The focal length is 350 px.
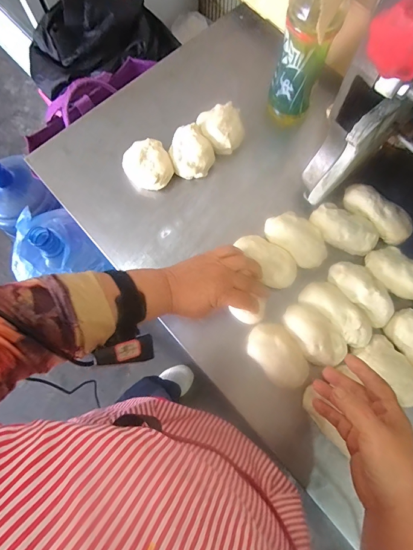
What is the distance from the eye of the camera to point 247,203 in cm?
53.4

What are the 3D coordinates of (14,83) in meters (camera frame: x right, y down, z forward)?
(-0.864, -0.861, 1.582)

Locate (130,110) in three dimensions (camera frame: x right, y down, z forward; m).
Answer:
(-0.126, -0.272, 0.583)

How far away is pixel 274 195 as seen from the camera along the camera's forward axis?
53.6 cm

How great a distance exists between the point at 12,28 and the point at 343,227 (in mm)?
1638

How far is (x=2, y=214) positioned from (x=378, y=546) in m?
1.112

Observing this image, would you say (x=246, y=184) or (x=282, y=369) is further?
(x=246, y=184)

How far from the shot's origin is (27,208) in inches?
39.21

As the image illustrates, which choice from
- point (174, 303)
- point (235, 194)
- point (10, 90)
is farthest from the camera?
point (10, 90)

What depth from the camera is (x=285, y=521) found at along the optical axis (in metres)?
0.330

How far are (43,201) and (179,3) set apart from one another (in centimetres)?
73.7

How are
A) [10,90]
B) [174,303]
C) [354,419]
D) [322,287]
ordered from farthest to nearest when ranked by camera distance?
[10,90]
[322,287]
[174,303]
[354,419]

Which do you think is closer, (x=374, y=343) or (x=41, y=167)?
(x=374, y=343)

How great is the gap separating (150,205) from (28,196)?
0.606 meters

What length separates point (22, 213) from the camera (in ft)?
3.224

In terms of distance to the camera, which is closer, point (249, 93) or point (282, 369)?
point (282, 369)

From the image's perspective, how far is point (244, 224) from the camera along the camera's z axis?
0.522 metres

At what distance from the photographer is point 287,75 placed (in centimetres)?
48.6

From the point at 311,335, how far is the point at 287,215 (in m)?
0.168

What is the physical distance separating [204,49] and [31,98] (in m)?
1.291

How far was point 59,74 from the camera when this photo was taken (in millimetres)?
913

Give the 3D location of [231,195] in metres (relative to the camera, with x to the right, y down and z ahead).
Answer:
(0.038, -0.121, 0.539)

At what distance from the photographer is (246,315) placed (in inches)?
18.68
